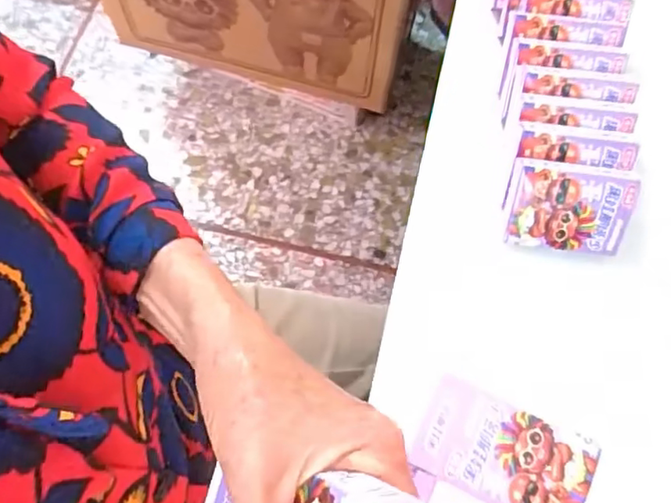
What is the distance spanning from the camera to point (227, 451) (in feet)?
0.722

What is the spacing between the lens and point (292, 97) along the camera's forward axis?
4.047 ft

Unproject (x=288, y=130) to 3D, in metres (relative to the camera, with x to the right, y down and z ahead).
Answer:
(-0.098, -0.251, 1.218)

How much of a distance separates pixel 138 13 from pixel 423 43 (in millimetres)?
644

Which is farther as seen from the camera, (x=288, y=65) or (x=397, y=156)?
(x=397, y=156)

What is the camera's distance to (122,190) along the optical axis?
0.293 m

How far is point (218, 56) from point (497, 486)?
87.7 cm

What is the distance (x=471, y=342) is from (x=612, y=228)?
0.507 ft

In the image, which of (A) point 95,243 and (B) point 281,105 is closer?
(A) point 95,243

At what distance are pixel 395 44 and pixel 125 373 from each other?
2.546 feet

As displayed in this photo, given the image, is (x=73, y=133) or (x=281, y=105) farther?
(x=281, y=105)

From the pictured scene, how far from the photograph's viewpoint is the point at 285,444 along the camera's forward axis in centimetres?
21.9

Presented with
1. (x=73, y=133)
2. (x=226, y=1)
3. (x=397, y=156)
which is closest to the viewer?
(x=73, y=133)

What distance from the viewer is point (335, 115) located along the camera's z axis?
1.230 m

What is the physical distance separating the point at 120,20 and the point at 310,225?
0.509m

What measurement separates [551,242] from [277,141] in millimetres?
832

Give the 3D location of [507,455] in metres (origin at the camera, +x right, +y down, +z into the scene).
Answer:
(0.111, 0.133, 0.381)

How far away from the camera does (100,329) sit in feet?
0.849

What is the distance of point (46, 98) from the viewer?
0.310 m

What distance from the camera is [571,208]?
1.463 feet

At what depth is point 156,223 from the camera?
28.5 cm

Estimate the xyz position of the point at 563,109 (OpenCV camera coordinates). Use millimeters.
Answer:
(176, -110, 454)

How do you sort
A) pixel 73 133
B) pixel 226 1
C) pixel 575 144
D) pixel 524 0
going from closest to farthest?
1. pixel 73 133
2. pixel 575 144
3. pixel 524 0
4. pixel 226 1
